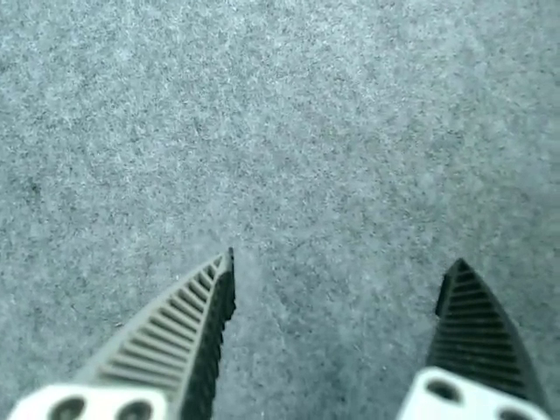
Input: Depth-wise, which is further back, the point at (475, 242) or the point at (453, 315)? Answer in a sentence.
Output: Of the point at (475, 242) and the point at (453, 315), the one with the larger depth is the point at (475, 242).
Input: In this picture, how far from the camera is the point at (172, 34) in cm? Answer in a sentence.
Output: In this image, the depth of the point at (172, 34) is roughly 19.1 cm.
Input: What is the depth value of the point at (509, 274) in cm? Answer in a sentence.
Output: The point at (509, 274) sits 16.8 cm from the camera.
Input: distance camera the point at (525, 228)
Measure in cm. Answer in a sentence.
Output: The z-distance from the camera to the point at (525, 228) is 17.3 cm.
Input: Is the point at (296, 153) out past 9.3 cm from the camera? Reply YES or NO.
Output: YES
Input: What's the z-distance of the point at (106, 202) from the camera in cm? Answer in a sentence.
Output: The point at (106, 202) lies at roughly 17.2 cm from the camera.
